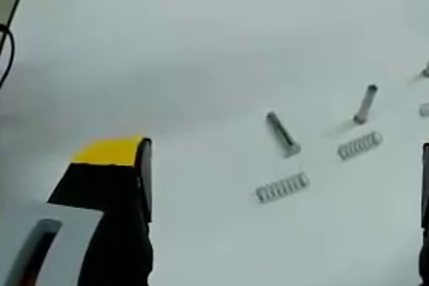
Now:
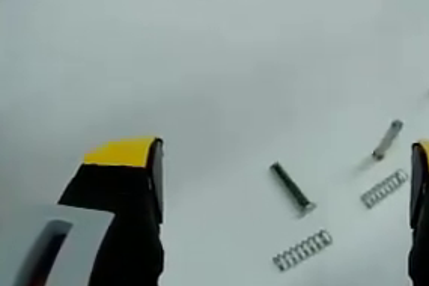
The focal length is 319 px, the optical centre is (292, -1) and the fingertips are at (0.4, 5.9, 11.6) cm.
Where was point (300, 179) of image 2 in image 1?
[290, 127]
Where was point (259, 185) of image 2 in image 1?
[254, 129]
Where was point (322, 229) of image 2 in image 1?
[302, 172]
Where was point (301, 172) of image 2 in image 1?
[291, 122]
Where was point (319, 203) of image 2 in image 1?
[303, 148]
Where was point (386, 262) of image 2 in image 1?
[354, 209]
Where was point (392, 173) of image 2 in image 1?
[368, 134]
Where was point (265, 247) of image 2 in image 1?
[250, 180]
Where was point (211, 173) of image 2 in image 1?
[217, 118]
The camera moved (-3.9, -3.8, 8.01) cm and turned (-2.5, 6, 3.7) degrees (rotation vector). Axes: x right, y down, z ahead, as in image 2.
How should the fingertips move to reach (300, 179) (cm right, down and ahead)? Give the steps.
In image 1: (290, 127)
Lens distortion: too large to triangulate
Estimated depth: about 27.5 cm
Right of the camera: about 0.7 cm
Down from the camera: about 17.6 cm
From the fingertips = (right, down, depth) - fingertips = (0.7, 17.6, 27.5) - (0.4, 5.9, 11.6) = (0.3, 11.7, 15.9) cm
Would the fingertips close on that exact spot? no
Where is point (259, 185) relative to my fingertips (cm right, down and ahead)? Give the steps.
In image 1: (254, 129)
Lens distortion: too large to triangulate
Estimated depth: about 26.5 cm
Right of the camera: about -3.2 cm
Down from the camera: about 17.7 cm
From the fingertips = (right, down, depth) - fingertips = (-3.2, 17.7, 26.5) - (0.4, 5.9, 11.6) = (-3.6, 11.8, 14.9) cm
Would the fingertips close on that exact spot? no
